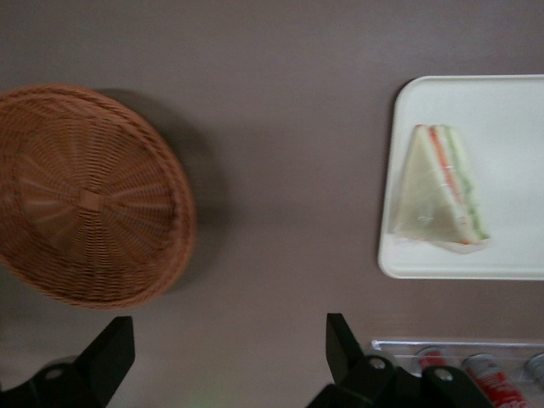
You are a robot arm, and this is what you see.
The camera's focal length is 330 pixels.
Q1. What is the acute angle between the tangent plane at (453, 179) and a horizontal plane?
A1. Around 11°

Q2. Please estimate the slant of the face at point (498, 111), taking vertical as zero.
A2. Around 90°

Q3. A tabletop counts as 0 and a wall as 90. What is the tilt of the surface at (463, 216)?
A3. Around 34°

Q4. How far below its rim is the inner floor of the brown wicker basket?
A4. Around 44 mm

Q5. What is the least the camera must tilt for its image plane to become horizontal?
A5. Around 20°

